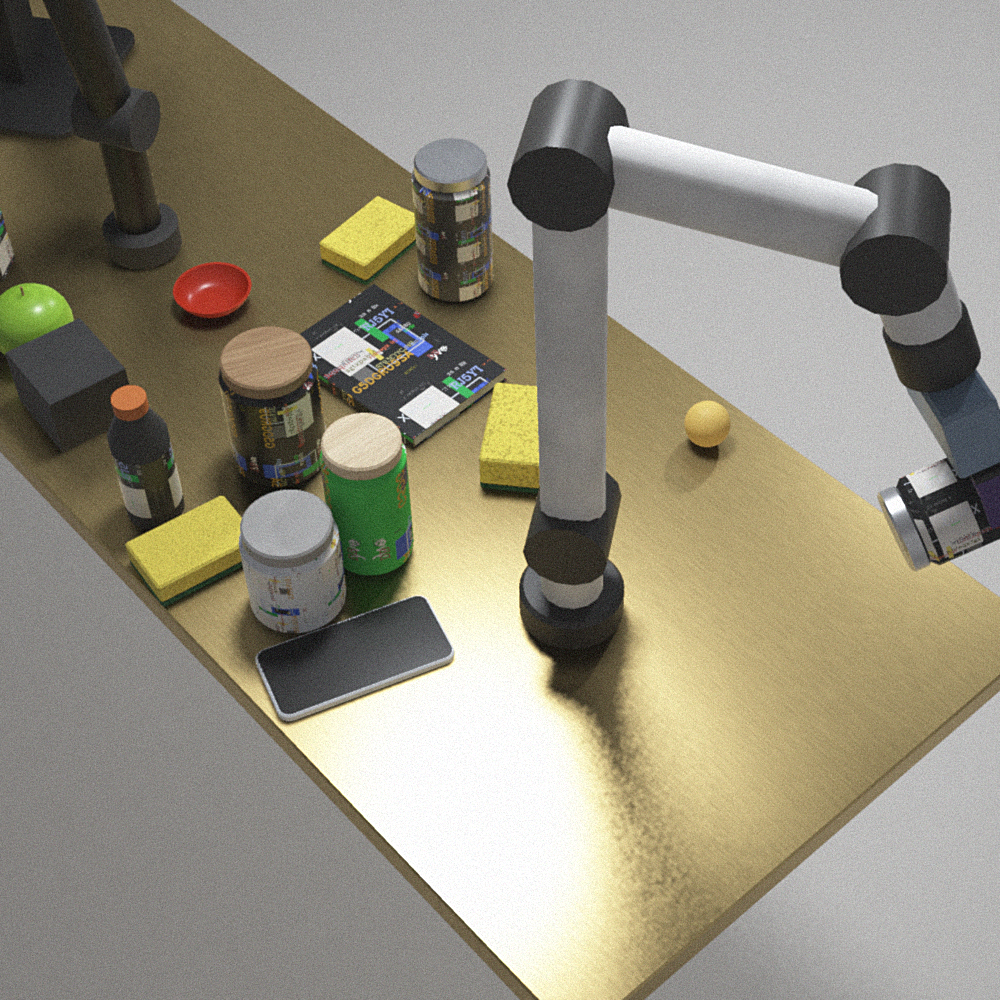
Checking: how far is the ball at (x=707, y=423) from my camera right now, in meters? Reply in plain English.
Along the camera's viewing axis, the ball at (x=707, y=423) is 1.6 meters out.
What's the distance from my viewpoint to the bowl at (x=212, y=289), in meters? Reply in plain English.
The bowl at (x=212, y=289) has a depth from the camera of 1.8 meters.
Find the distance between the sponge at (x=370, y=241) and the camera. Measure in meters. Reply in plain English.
The sponge at (x=370, y=241) sits 1.8 meters from the camera.
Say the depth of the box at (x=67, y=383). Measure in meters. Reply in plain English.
The z-distance from the camera to the box at (x=67, y=383) is 1.6 meters.
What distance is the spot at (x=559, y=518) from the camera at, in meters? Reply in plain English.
In camera coordinates, the spot at (x=559, y=518) has a depth of 1.4 meters.
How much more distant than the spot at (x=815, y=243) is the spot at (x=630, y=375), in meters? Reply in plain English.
Along the viewing axis, the spot at (x=630, y=375) lies beyond the spot at (x=815, y=243) by 0.6 meters.
